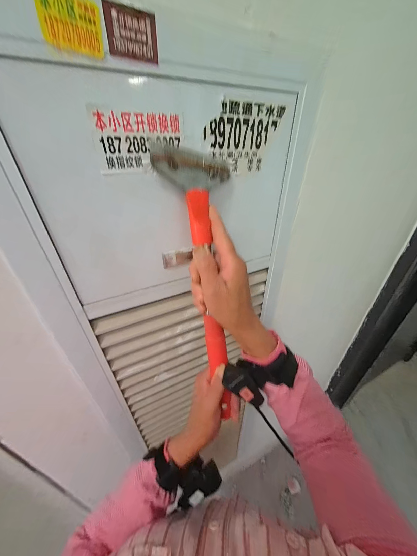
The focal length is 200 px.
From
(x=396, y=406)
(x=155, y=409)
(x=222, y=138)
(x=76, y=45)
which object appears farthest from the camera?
(x=396, y=406)

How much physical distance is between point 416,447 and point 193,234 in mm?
2093

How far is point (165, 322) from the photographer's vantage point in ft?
1.113

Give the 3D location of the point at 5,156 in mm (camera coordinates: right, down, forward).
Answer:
(-168, -100, 165)

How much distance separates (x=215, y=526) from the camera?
23.6cm

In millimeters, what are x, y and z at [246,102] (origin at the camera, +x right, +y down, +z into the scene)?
(43, -201, 229)

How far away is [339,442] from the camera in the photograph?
24.8 centimetres

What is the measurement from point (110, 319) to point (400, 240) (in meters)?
0.789

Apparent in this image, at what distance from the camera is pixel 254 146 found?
0.258 metres

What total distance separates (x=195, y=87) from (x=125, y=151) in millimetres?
96

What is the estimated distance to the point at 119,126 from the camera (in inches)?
7.43

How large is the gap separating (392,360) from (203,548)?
2007mm

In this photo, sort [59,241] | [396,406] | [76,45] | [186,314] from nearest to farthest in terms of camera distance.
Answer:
[76,45]
[59,241]
[186,314]
[396,406]

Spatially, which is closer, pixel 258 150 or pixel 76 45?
pixel 76 45

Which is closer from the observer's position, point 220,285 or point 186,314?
point 220,285

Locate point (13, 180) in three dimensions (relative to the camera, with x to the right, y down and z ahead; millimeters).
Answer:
(-170, -85, 174)

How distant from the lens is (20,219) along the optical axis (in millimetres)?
189

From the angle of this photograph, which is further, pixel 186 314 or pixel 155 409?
pixel 155 409

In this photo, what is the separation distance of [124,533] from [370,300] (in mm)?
865

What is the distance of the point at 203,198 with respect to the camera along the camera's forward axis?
0.237m

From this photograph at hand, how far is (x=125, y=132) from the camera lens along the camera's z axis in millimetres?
193

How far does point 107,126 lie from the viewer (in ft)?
0.606

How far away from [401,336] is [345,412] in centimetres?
74.5
